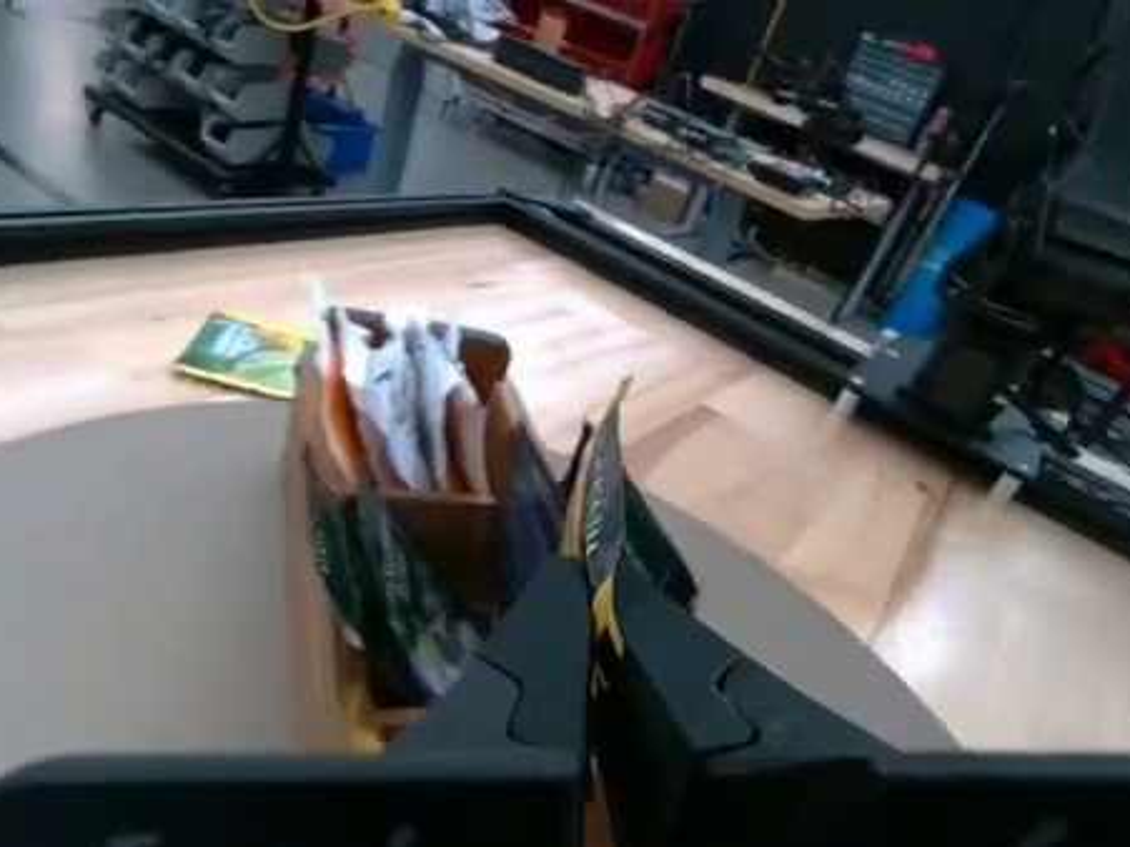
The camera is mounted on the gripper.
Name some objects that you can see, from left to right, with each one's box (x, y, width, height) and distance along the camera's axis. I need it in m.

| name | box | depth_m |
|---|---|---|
| black storage rack | [83, 0, 253, 198] | 2.922 |
| green yellow tea packet | [173, 311, 138, 87] | 0.361 |
| white orange tea packet | [301, 271, 65, 213] | 0.239 |
| blue bin | [303, 90, 75, 85] | 3.149 |
| dark green tea packet | [306, 466, 117, 238] | 0.180 |
| white orange tea packet | [346, 336, 87, 155] | 0.230 |
| dark green tea packet | [356, 489, 125, 215] | 0.197 |
| wooden workbench | [371, 25, 521, 233] | 1.940 |

